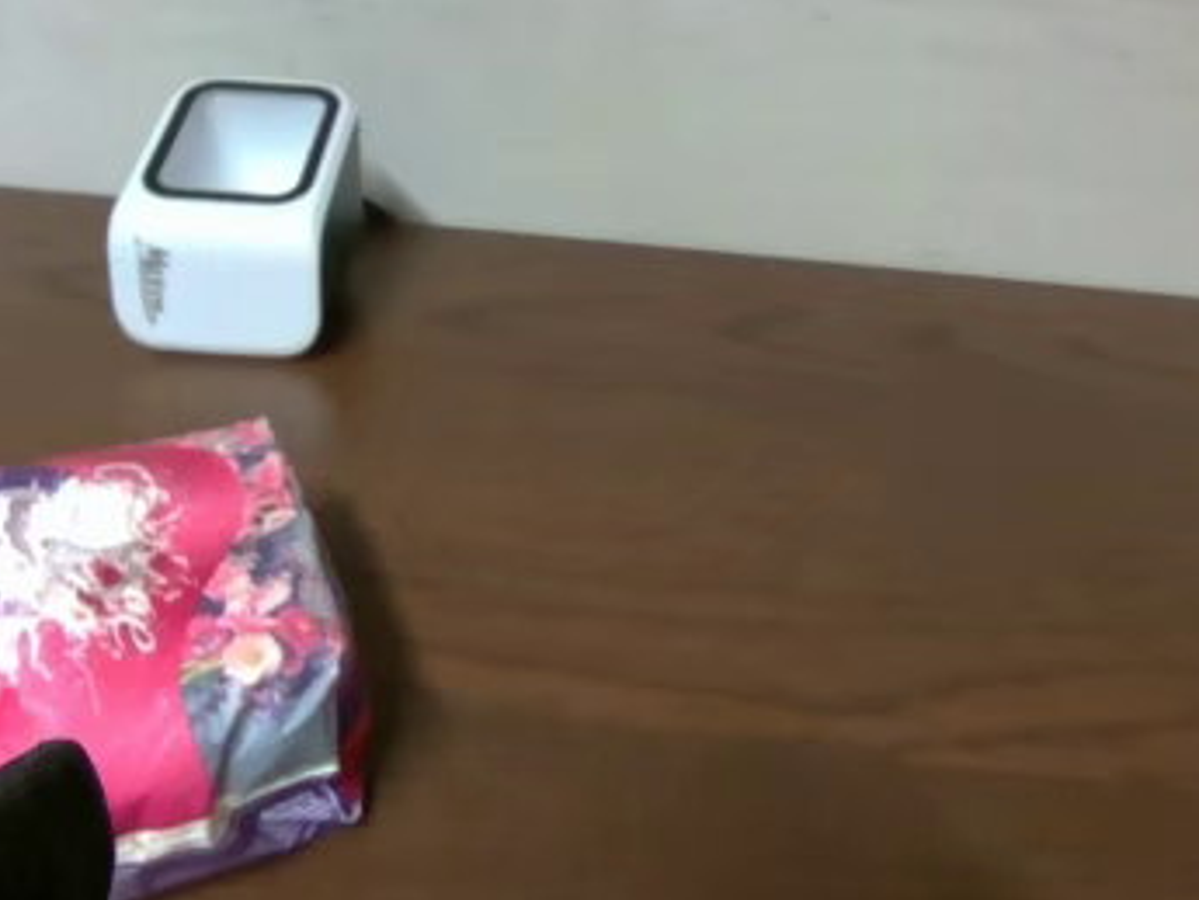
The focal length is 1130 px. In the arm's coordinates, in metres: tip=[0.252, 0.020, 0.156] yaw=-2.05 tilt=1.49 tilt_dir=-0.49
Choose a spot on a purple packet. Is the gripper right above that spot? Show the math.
Purple packet: at (74, 665)
Spot straight below the gripper: below the image
Offset right in the image ~ -0.122 m
Offset up in the image ~ 0.122 m
Image right, in the arm's axes = (cos(yaw), sin(yaw)) = (cos(-2.05), sin(-2.05)) = (-0.461, -0.887)
Image up, in the arm's axes = (-sin(yaw), cos(yaw)) = (0.887, -0.461)
Move = offset right * image right + offset up * image up = -0.122 * (-0.461, -0.887) + 0.122 * (0.887, -0.461) = (0.164, 0.052) m
Goal = tip + move = (0.252, 0.020) + (0.164, 0.052) = (0.416, 0.072) m
Length of the move = sqrt(0.164**2 + 0.052**2) = 0.172 m
Lined up (within 0.02 m)? 0.172 >= 0.02, so no
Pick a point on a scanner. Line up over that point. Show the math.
Scanner: at (234, 213)
Spot straight below the gripper: below the image
Offset right in the image ~ -0.170 m
Offset up in the image ~ 0.376 m
Image right, in the arm's axes = (cos(yaw), sin(yaw)) = (cos(-2.05), sin(-2.05)) = (-0.461, -0.887)
Image up, in the arm's axes = (-sin(yaw), cos(yaw)) = (0.887, -0.461)
Move = offset right * image right + offset up * image up = -0.170 * (-0.461, -0.887) + 0.376 * (0.887, -0.461) = (0.412, -0.023) m
Goal = tip + move = (0.252, 0.020) + (0.412, -0.023) = (0.664, -0.003) m
Length of the move = sqrt(0.412**2 + (-0.023)**2) = 0.413 m
Lined up before moving (within 0.02 m)? 0.413 >= 0.02, so no
